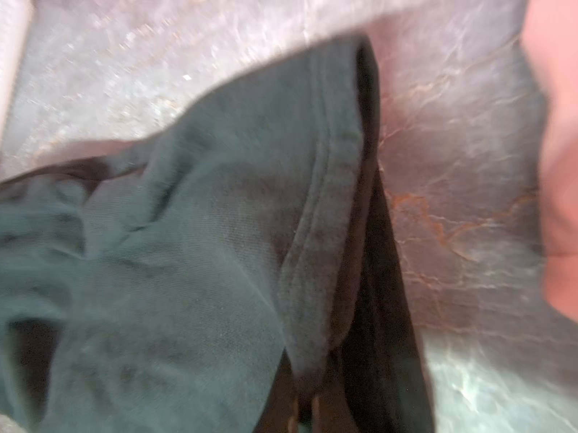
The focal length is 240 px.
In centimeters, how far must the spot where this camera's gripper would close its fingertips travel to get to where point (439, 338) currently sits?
6.6

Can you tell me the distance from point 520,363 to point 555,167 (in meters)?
0.07

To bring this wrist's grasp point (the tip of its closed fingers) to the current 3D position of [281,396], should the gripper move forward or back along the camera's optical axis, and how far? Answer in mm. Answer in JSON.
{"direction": "back", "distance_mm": 30}

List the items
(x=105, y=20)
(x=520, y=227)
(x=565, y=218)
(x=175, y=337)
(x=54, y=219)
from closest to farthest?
1. (x=565, y=218)
2. (x=520, y=227)
3. (x=175, y=337)
4. (x=54, y=219)
5. (x=105, y=20)

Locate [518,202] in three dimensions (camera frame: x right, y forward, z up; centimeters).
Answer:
(9.5, 9.6, 0.6)

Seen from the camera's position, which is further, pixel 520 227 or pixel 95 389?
pixel 95 389

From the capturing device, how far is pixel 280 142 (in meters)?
0.12

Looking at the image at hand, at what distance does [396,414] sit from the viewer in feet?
0.35

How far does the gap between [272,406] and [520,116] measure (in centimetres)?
13.5

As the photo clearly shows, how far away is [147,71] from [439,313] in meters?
0.28

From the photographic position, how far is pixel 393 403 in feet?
0.35

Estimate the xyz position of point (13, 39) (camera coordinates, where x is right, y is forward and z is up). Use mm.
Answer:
(-373, 342, 226)

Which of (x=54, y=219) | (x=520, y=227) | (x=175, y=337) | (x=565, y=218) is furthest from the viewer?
(x=54, y=219)

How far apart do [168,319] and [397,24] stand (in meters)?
0.19

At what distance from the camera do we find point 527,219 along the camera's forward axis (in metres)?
0.10

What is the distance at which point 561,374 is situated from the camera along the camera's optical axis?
89mm

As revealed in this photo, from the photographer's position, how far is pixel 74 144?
28.0 centimetres

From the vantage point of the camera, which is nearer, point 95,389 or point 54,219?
point 95,389

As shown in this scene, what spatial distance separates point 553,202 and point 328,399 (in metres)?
0.09

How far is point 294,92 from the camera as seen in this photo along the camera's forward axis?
12.8 centimetres

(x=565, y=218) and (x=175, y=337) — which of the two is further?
(x=175, y=337)

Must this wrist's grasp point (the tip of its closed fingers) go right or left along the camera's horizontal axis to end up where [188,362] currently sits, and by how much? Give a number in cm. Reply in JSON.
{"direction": "left", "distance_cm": 5.5}

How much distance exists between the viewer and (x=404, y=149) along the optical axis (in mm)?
118

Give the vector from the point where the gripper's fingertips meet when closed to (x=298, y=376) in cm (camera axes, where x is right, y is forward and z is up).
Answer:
(0.0, -2.3, 0.4)

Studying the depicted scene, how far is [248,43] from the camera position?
0.17 meters

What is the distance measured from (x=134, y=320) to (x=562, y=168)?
0.21 m

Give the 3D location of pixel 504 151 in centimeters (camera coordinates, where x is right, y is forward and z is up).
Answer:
(9.2, 9.9, 2.6)
